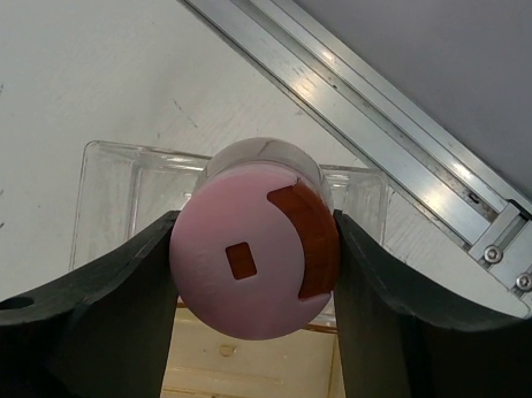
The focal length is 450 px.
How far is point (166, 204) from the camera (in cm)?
29.7
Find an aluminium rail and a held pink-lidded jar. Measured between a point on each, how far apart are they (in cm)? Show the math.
Aluminium rail: pixel (370, 87), depth ≈ 32.3 cm
Held pink-lidded jar: pixel (255, 253), depth ≈ 12.0 cm
Difference in the image plane ≈ 11.0 cm
Depth difference = 32.3 - 12.0 = 20.3 cm
Distance = √(difference in the image plane² + depth difference²) = √(11.0² + 20.3²) = 23.1 cm
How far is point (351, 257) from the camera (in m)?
0.11
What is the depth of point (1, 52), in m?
0.30
